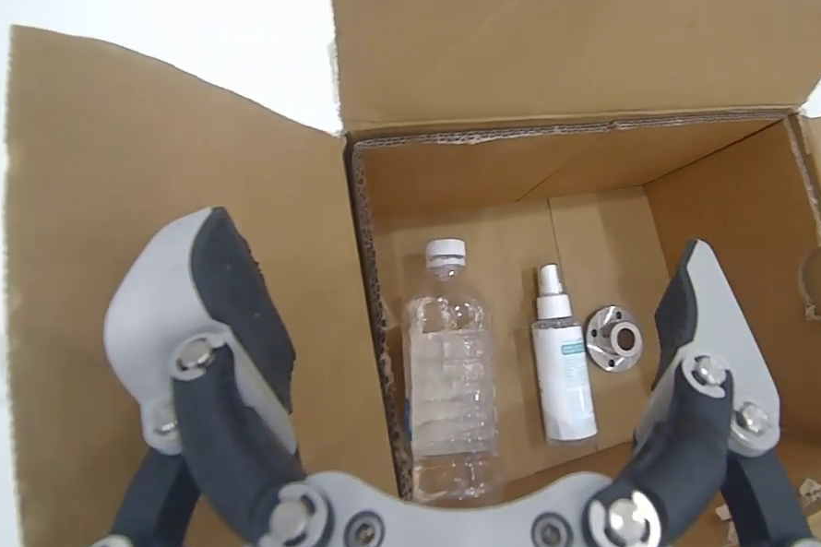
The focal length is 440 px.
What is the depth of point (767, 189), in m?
0.314
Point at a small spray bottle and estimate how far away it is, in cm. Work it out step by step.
Location: (557, 336)
Edge pixels: (547, 265), (572, 440)
Span in the image = √((572 - 547)² + (440 - 265)²) = 177 px
Physical span ≈ 13.4 cm
Distance from the camera = focal length × physical span / span in the image = 440 × 13.4 / 177 = 33.3 cm
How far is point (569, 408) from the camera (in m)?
0.330
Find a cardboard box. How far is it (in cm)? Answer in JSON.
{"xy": [631, 89], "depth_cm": 23.5}
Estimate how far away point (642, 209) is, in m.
0.431
